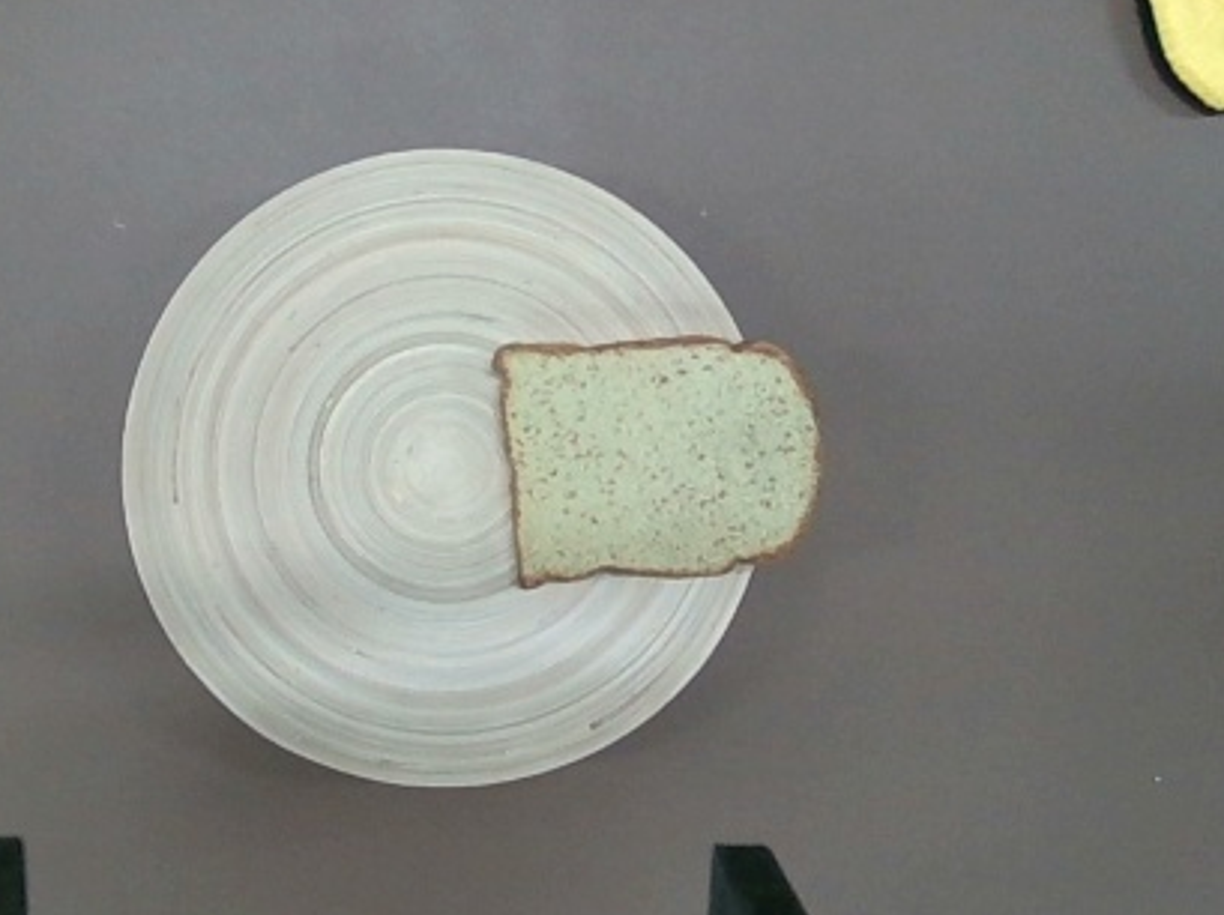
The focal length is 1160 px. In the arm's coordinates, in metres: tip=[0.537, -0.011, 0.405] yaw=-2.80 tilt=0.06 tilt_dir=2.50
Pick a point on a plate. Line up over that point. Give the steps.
Plate: at (312, 438)
Where the gripper would land: (398, 445)
Error right in the picture ≈ -0.041 m
Error up in the picture ≈ 0.006 m
Picture right, in the arm's axes = (cos(yaw), sin(yaw)) = (cos(-2.80), sin(-2.80)) = (-0.942, -0.335)
Picture up, in the arm's axes = (-sin(yaw), cos(yaw)) = (0.335, -0.942)
Move = error right × picture right + error up × picture up = -0.041 × (-0.942, -0.335) + 0.006 × (0.335, -0.942) = (0.041, 0.008) m
New position = tip + move = (0.537, -0.011) + (0.041, 0.008) = (0.578, -0.003) m
Length of the move = √(0.041² + 0.008²) = 0.042 m
Already lined up (within 0.02 m)? 0.042 ≥ 0.02, so no
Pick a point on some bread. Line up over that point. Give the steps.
Bread: at (665, 458)
Where the gripper would land: (398, 445)
Error right in the picture ≈ 0.122 m
Error up in the picture ≈ -0.003 m
Picture right, in the arm's axes = (cos(yaw), sin(yaw)) = (cos(-2.80), sin(-2.80)) = (-0.942, -0.335)
Picture up, in the arm's axes = (-sin(yaw), cos(yaw)) = (0.335, -0.942)
Move = error right × picture right + error up × picture up = 0.122 × (-0.942, -0.335) + (-0.003) × (0.335, -0.942) = (-0.116, -0.038) m
New position = tip + move = (0.537, -0.011) + (-0.116, -0.038) = (0.421, -0.049) m
Length of the move = √((-0.116)² + (-0.038)²) = 0.122 m
Already lined up (within 0.02 m)? 0.122 ≥ 0.02, so no
